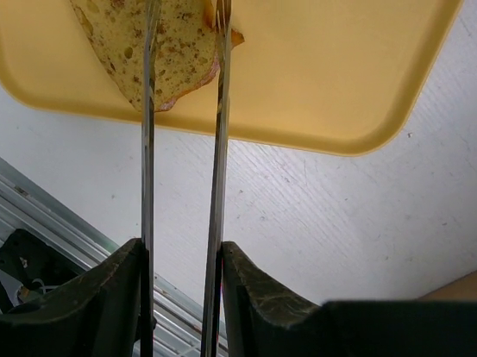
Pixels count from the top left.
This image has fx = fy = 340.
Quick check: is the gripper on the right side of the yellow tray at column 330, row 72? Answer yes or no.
No
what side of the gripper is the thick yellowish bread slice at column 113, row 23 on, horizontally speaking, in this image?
Left
